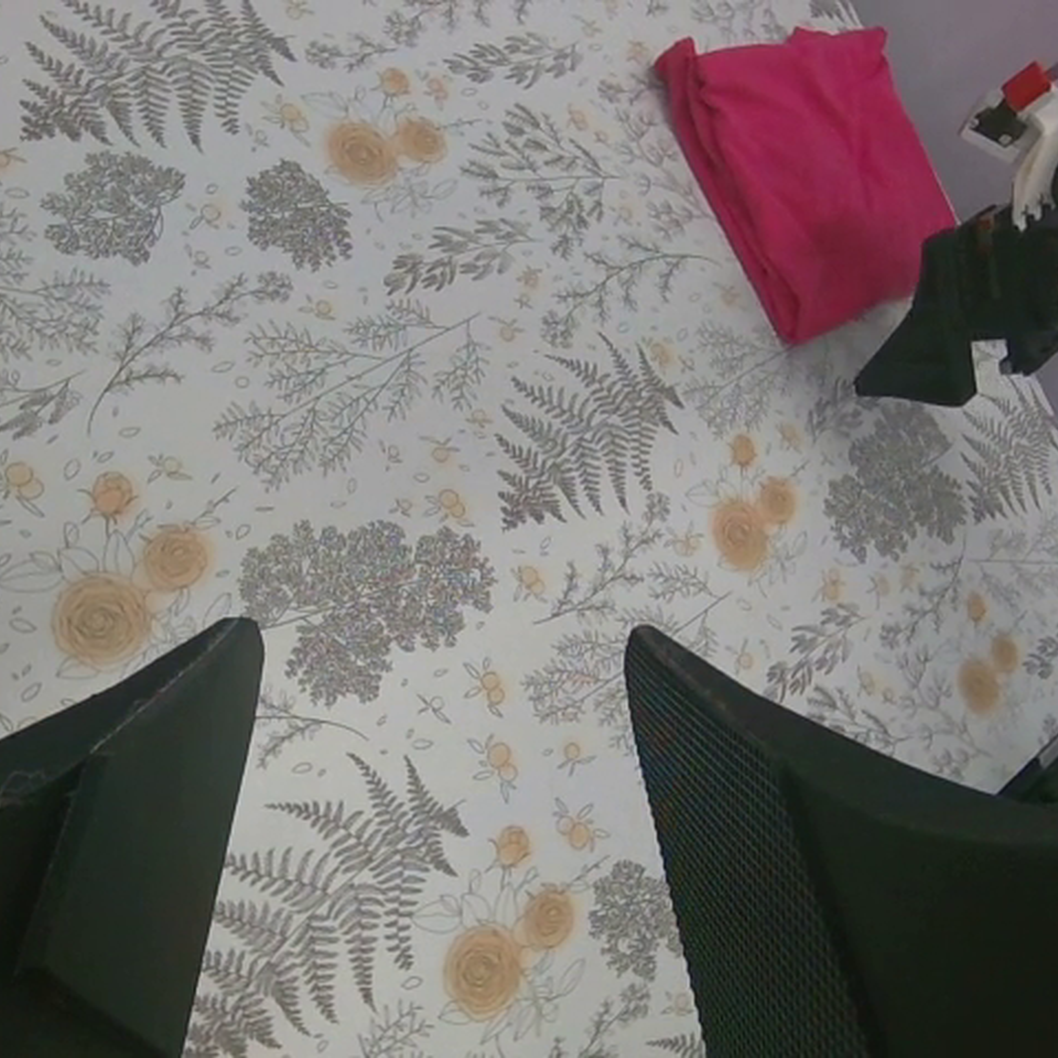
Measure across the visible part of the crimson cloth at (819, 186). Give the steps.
True size ≈ 19.5 cm
Edges: (766, 44), (865, 308)
Size in the image = √((865 - 766)² + (308 - 44)²) = 282 px
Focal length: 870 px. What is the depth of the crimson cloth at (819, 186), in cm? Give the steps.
Depth = focal length × true size / size in the image = 870 × 19.5 / 282 = 60.2 cm
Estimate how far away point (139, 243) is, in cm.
41.4
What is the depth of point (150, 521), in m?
0.387
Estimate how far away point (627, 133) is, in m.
0.566
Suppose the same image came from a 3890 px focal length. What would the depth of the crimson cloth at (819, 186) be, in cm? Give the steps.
Depth = focal length × true size / size in the image = 3890 × 19.5 / 282 = 269.0 cm
